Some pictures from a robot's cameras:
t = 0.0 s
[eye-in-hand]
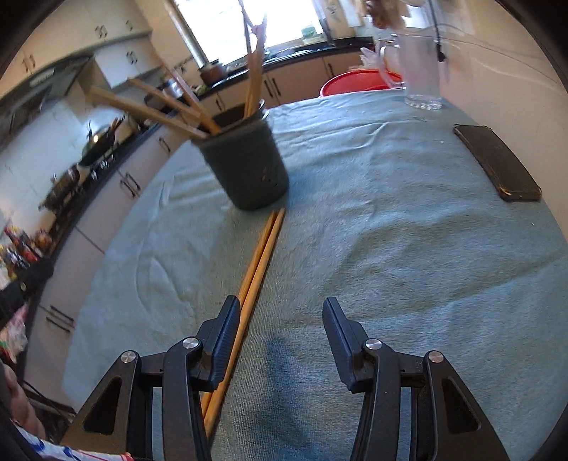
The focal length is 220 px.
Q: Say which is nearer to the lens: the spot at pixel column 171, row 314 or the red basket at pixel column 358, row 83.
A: The spot at pixel column 171, row 314, by the look of it.
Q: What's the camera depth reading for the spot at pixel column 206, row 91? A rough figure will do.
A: The camera is 118 cm from the spot at pixel column 206, row 91.
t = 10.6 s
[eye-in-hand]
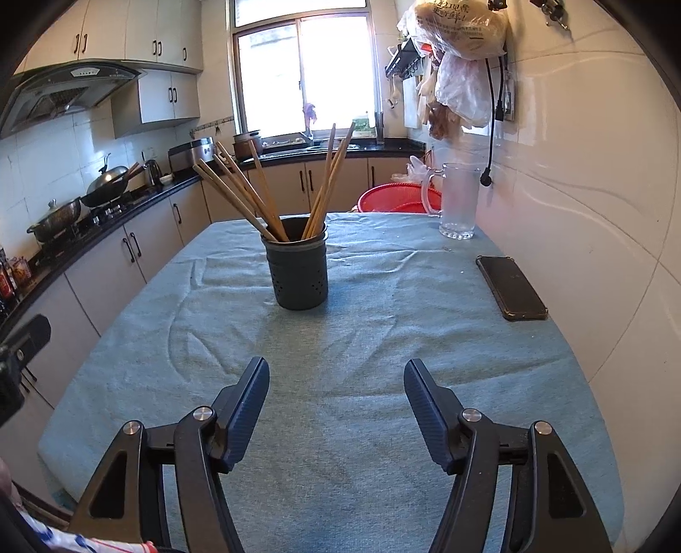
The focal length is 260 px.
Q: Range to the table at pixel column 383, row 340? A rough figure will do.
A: Estimated at 29 cm.
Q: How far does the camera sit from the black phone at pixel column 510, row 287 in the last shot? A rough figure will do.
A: The camera is 34 cm from the black phone at pixel column 510, row 287 in the last shot.
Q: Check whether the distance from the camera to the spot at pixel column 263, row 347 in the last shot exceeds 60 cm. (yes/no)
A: No.
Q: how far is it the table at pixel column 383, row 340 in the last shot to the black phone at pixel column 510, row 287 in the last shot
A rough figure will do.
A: ~23 cm
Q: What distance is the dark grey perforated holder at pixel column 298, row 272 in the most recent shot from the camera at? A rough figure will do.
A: Somewhere near 31 cm.
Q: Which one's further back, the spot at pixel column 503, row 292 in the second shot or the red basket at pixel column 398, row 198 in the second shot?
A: I'd go with the red basket at pixel column 398, row 198 in the second shot.
